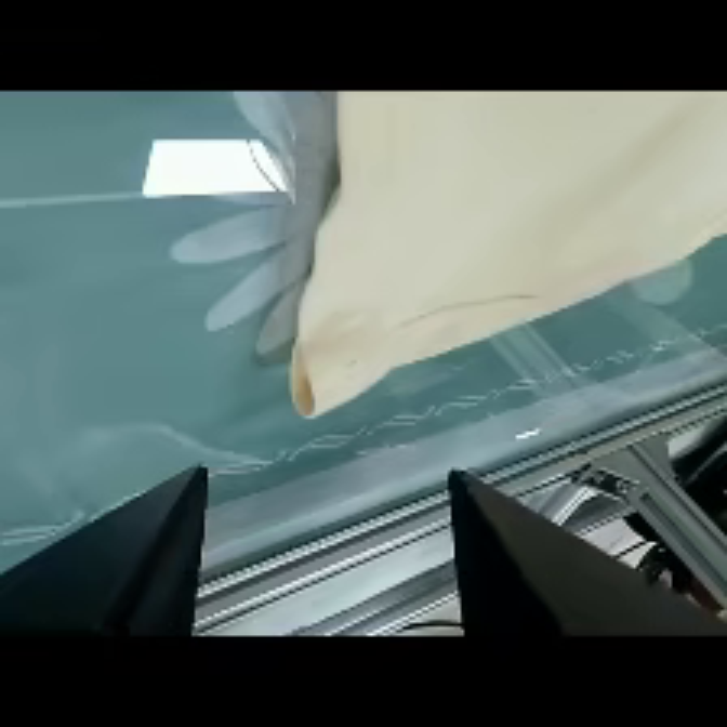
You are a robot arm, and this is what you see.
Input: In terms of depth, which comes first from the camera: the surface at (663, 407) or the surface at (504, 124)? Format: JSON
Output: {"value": "surface at (504, 124)"}
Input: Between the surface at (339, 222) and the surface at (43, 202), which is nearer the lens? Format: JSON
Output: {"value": "surface at (43, 202)"}
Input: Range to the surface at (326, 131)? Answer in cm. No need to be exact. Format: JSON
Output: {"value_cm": 18}
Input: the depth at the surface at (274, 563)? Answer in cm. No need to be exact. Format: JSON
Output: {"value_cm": 34}
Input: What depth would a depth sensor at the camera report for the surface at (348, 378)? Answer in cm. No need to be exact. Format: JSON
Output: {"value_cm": 27}
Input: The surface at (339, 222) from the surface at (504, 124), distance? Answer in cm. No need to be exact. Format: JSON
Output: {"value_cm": 6}
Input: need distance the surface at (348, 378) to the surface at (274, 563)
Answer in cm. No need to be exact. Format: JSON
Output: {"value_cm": 12}
